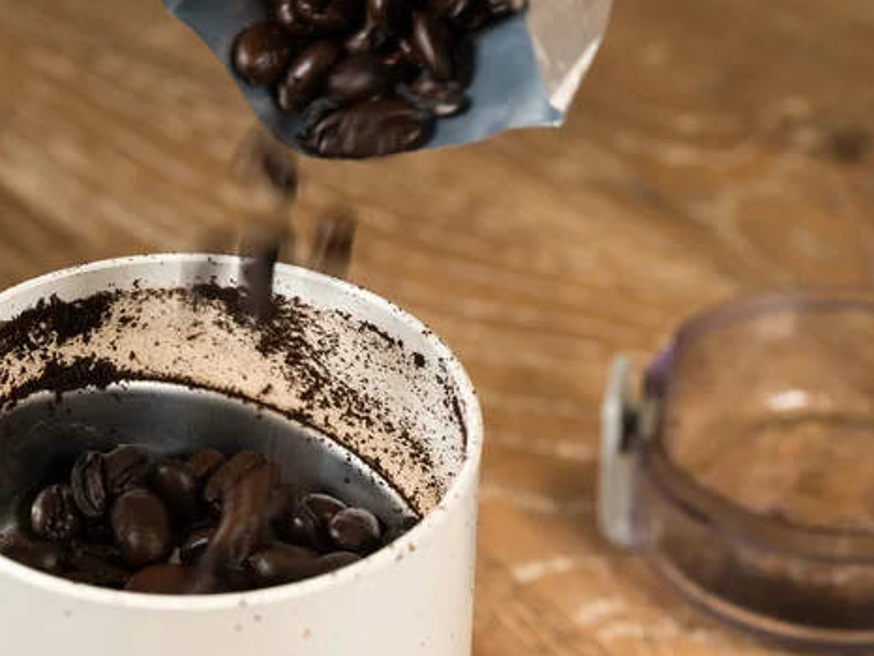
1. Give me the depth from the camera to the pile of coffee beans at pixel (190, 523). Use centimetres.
30.9 centimetres
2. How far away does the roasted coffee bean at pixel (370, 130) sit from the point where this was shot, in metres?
0.322 metres
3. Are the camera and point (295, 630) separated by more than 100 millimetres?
yes
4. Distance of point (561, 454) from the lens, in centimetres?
41.8 centimetres
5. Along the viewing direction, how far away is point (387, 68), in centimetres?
32.9 centimetres
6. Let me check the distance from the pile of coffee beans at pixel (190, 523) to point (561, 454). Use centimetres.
12.1 centimetres
